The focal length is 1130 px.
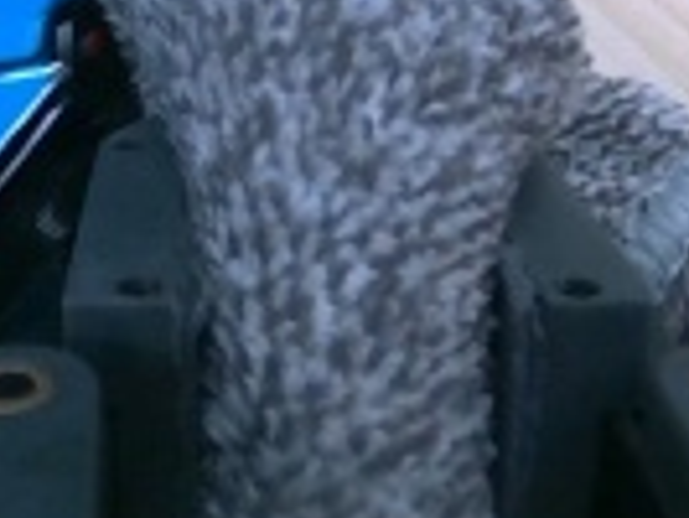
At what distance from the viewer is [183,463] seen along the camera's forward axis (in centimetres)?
7.7

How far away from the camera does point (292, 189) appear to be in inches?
3.16

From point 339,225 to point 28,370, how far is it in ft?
0.08

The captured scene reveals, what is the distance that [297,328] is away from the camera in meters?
0.08

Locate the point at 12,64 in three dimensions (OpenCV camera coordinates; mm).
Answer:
(-28, -16, 92)

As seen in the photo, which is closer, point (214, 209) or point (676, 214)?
point (214, 209)

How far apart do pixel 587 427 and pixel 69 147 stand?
0.04 metres

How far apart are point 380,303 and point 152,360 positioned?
0.02 meters

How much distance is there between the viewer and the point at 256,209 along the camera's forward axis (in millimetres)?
81

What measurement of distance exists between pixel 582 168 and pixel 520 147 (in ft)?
0.17

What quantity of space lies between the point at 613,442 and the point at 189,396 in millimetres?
28

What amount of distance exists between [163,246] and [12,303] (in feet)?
0.06

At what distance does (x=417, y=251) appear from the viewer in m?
0.08

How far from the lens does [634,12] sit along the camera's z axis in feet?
0.78

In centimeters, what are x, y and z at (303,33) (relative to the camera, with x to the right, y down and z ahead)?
(-0.3, -1.6, 8.1)

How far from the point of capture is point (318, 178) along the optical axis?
3.16 inches

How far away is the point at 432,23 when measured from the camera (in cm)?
8.2

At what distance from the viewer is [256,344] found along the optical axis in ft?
0.26

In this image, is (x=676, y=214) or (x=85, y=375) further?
(x=676, y=214)

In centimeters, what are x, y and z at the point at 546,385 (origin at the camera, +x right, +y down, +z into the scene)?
(1.3, 0.8, 7.8)
